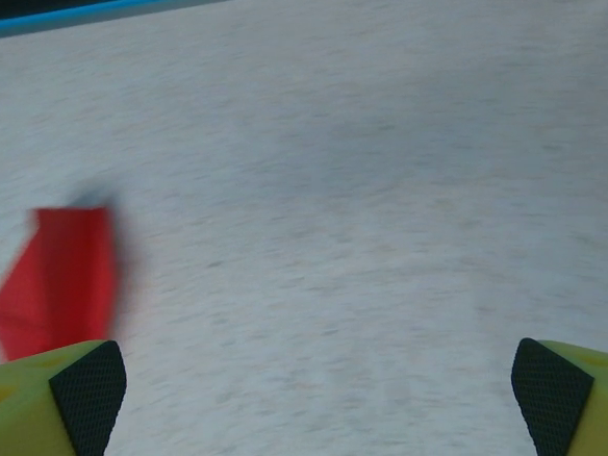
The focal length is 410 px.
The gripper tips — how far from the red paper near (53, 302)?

27.5 cm.

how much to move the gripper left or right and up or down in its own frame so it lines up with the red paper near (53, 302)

Left by 18.9 cm and down by 11.6 cm.

